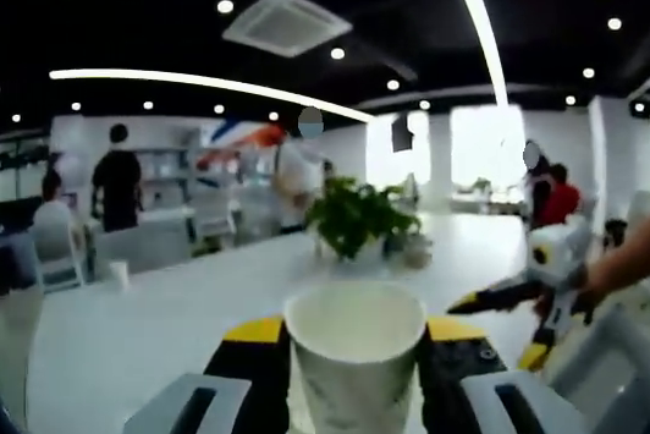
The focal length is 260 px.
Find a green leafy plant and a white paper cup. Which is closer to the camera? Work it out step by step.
Green leafy plant: pixel (353, 215), depth ~ 76.1 cm
White paper cup: pixel (367, 383), depth ~ 7.9 cm
Compare the depths: 7.9 < 76.1
Answer: white paper cup
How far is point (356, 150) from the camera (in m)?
6.22
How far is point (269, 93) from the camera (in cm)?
382.1
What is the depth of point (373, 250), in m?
0.85
